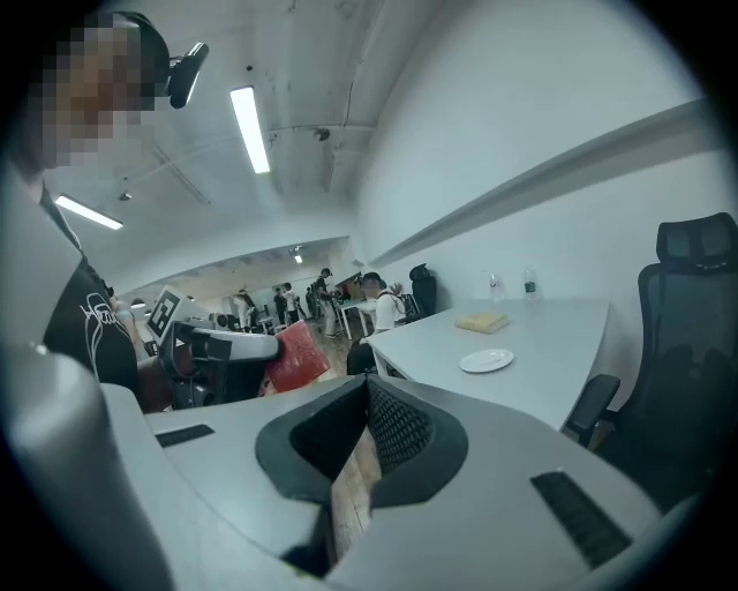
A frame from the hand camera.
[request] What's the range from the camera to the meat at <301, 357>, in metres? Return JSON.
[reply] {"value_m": 0.144}
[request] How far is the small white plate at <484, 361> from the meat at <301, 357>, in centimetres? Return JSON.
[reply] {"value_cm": 54.6}
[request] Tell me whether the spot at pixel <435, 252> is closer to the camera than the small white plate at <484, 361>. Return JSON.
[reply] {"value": false}
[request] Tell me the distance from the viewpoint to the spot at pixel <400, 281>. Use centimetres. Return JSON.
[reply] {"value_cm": 254.0}
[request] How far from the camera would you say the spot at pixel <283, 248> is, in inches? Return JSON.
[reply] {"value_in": 117.7}
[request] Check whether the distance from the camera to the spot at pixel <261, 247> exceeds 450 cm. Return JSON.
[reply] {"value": false}
